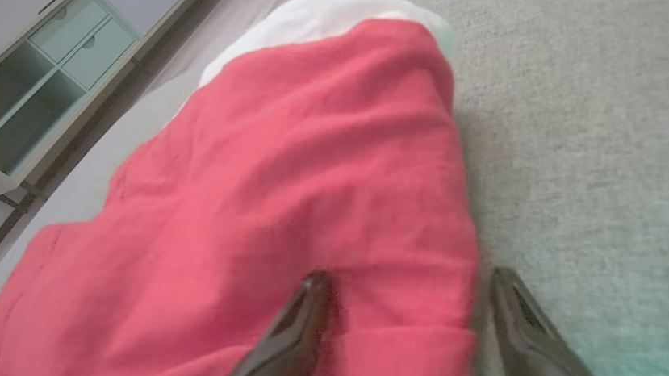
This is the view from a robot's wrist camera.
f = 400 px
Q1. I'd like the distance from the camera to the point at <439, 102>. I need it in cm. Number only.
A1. 10.6

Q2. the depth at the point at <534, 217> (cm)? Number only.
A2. 9.7

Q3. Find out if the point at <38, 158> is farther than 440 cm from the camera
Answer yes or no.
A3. no

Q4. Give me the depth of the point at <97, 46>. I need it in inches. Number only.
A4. 88.6

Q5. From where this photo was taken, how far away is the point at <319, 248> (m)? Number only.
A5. 0.099

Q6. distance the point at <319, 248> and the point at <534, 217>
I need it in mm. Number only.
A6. 56

